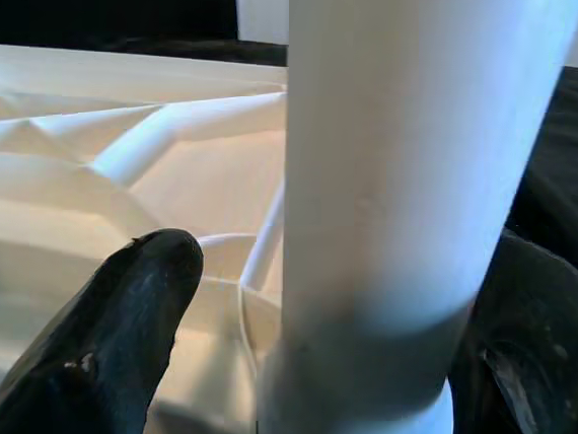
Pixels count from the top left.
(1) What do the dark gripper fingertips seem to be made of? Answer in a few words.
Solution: Black rubber or plastic
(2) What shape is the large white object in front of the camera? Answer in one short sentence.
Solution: It looks like a smooth, rounded cylinder.
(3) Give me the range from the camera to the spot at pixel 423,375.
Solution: 70 millimetres
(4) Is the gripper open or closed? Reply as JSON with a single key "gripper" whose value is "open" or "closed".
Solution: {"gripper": "open"}
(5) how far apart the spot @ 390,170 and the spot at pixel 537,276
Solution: 38 millimetres
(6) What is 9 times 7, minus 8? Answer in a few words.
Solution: Fifty-five
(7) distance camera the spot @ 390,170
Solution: 50 millimetres
